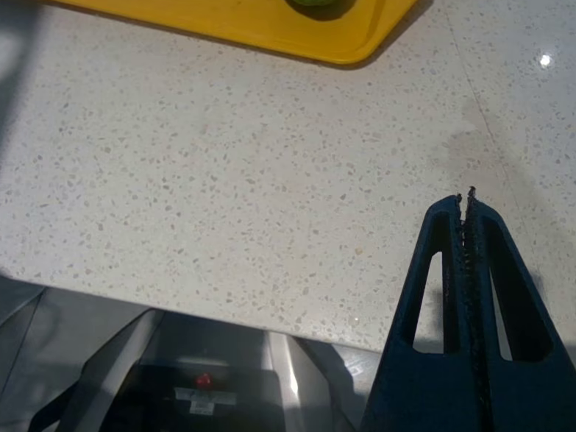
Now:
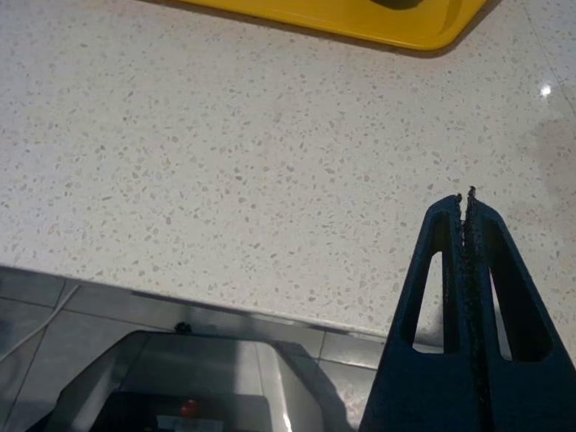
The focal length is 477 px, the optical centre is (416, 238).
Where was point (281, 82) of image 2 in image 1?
[208, 94]
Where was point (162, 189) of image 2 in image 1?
[95, 197]
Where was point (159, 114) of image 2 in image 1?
[93, 125]
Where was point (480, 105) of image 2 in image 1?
[396, 117]
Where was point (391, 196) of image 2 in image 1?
[306, 205]
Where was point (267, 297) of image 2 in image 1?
[188, 298]
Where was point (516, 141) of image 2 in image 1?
[428, 153]
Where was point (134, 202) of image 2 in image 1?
[70, 209]
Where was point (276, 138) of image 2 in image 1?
[201, 149]
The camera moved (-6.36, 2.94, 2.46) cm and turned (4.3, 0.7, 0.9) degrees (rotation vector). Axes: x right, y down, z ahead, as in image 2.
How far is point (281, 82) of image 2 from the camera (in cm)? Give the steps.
Same point in image 1: (208, 94)
Lens distortion: small
With the camera's turn undone = (208, 94) rotated by (-4.3, -0.7, -0.9) degrees = (203, 135)
Disparity in x = 203 − 281 = -78 px
Pixels from centre = 203 − 416 = -213 px
Depth = (focal length × move right − pixels from centre × move ahead) / disparity = (477 × (-6.36) − (-213) × 2.46) / (-78) = (-3033.72 − (-523.98)) / (-78) = -2509.74 / (-78) = 32.2 cm
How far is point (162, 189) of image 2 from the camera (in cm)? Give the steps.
Same point in image 1: (95, 197)
Lens distortion: small
With the camera's turn undone = (95, 197) rotated by (-4.3, -0.7, -0.9) degrees = (87, 238)
Disparity in x = 87 − 162 = -75 px
Pixels from centre = 87 − 416 = -329 px
Depth = (focal length × move right − pixels from centre × move ahead) / disparity = (477 × (-6.36) − (-329) × 2.46) / (-75) = (-3033.72 − (-809.34)) / (-75) = -2224.38 / (-75) = 29.7 cm
